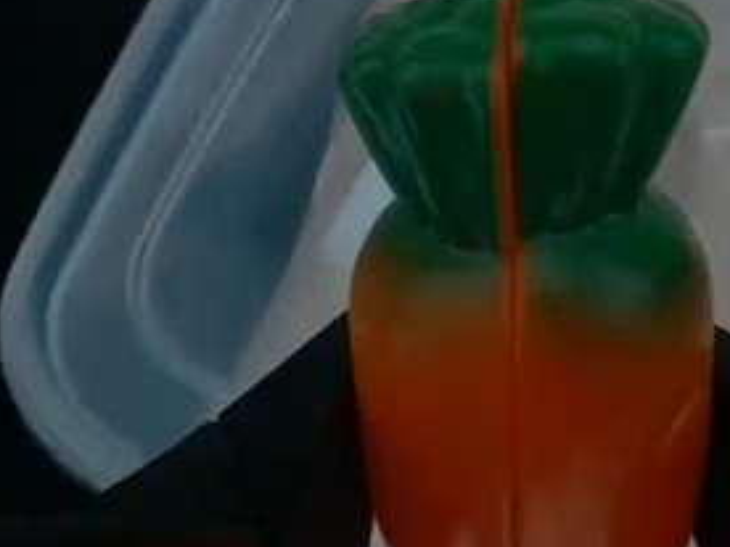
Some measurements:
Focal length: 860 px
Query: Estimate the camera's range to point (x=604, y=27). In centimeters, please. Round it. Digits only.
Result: 7
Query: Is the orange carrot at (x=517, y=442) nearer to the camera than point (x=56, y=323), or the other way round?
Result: orange carrot at (x=517, y=442)
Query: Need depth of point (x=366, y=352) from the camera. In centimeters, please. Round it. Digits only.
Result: 8
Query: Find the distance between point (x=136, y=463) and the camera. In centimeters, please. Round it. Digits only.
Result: 13
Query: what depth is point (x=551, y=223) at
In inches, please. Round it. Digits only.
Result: 3
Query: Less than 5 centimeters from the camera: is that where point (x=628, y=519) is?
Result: no
